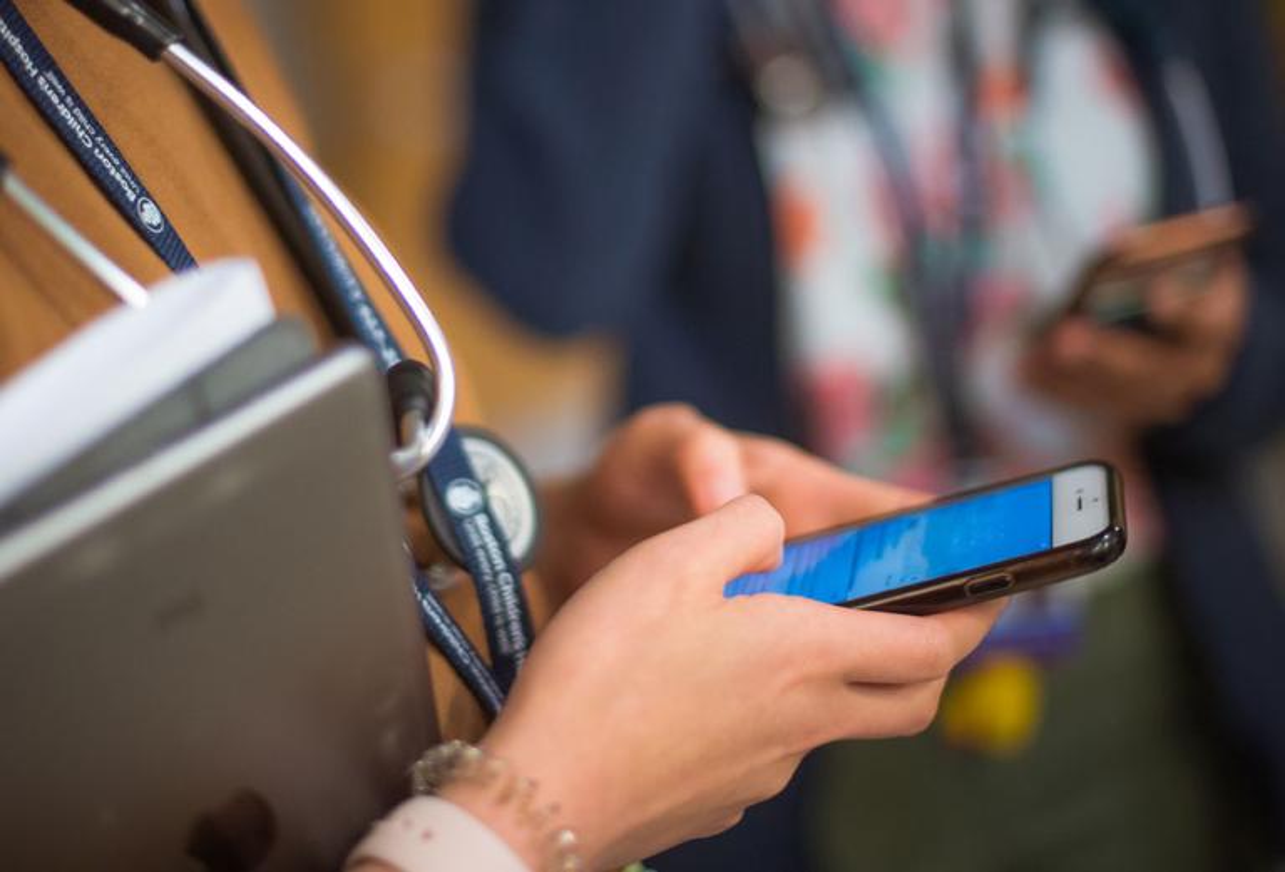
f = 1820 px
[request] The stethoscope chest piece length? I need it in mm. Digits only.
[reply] 44
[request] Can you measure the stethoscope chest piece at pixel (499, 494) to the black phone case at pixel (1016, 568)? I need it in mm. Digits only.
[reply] 143
